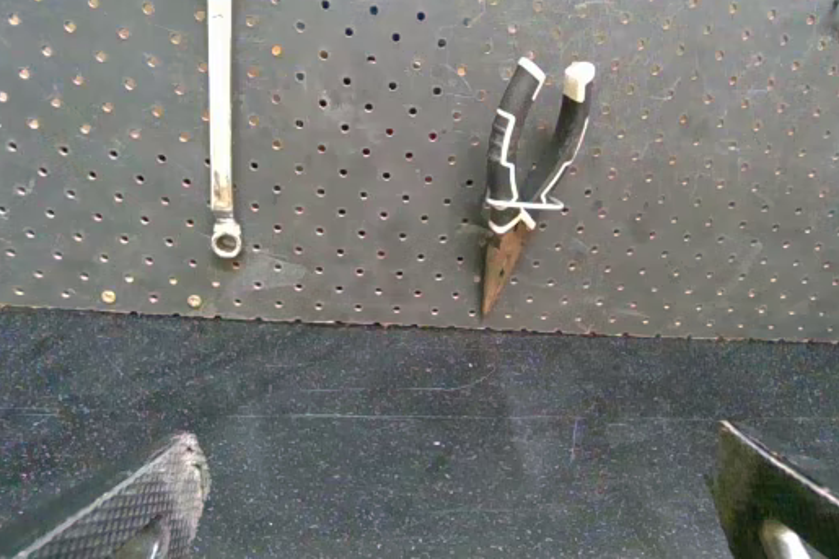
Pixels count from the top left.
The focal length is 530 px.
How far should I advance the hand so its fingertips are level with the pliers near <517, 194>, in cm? 22.4
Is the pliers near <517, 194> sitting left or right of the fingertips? right
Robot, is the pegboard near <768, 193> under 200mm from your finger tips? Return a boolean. False
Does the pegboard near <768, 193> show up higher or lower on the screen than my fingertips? Higher
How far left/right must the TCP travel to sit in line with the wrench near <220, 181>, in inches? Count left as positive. 5.7
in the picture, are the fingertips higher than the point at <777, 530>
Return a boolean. True
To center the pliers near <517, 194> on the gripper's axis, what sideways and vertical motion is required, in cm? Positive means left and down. [-2.8, 2.5]
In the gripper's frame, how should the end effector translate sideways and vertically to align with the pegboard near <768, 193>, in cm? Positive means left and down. [-20.2, 4.0]
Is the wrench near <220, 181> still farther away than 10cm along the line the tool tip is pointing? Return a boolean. True
